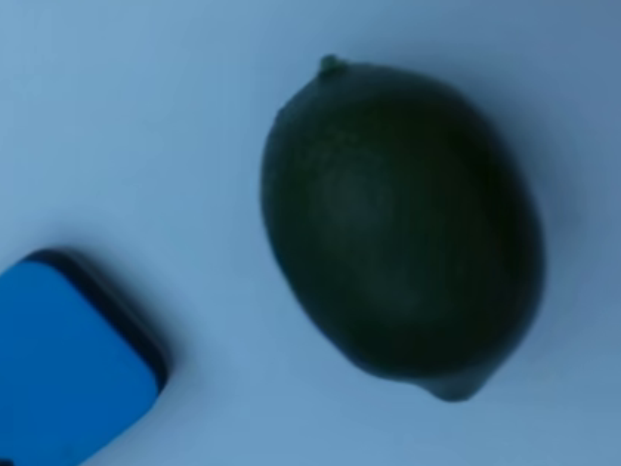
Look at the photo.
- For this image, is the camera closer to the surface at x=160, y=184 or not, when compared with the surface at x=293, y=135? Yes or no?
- no
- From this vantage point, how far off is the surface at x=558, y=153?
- 9.6 inches
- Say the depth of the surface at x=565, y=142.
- 9.6 inches
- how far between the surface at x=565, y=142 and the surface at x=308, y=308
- 3.4 inches
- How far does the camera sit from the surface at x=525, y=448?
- 10.5 inches
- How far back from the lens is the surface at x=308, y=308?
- 8.3 inches
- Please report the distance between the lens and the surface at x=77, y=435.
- 9.8 inches
